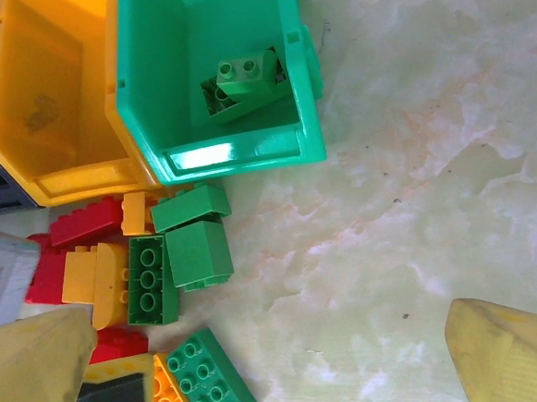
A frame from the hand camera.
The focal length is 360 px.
**To get to the green brick at (198, 249) in this view, which way must the orange-yellow container at (56, 133) slide, left or right?**
Right

**So if the green lego at (152, 305) were to go to where the green container at (194, 14) is, what's that move in the camera's left/right, up/down and forward/back? [inches]**
Right: 1 in; up: 9 in; forward: 2 in

**Measured from the green lego at (152, 305), is the orange-yellow container at (56, 133) up or down in the camera frame?**
Up

**Is the width of the green brick at (198, 249) larger than 1 in? True or false?**
True

**The green container at (194, 14) stays where it is. Does the green brick at (198, 249) need to move up or down in the image to get there?**
Up

